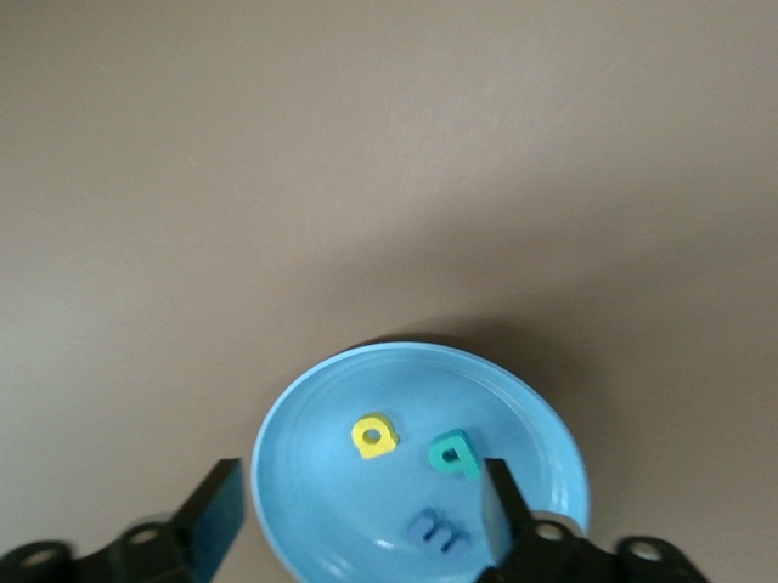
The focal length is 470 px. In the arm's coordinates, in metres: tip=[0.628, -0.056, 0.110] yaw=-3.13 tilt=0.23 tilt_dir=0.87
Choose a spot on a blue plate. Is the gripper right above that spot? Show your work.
Blue plate: at (336, 510)
Where the gripper would land: (403, 356)
Gap right in the picture: about -0.046 m
Gap up in the picture: about -0.110 m
Picture right, in the arm's axes = (cos(yaw), sin(yaw)) = (cos(-3.13), sin(-3.13)) = (-1.000, -0.012)
Picture up, in the arm's axes = (-sin(yaw), cos(yaw)) = (0.012, -1.000)
Move = gap right * picture right + gap up * picture up = -0.046 * (-1.000, -0.012) + (-0.110) * (0.012, -1.000) = (0.045, 0.111) m
New position = tip + move = (0.628, -0.056) + (0.045, 0.111) = (0.673, 0.055) m
Distance to move = sqrt(0.045^2 + 0.111^2) = 0.120 m
Lined up (within 0.02 m)? 0.120 >= 0.02, so no
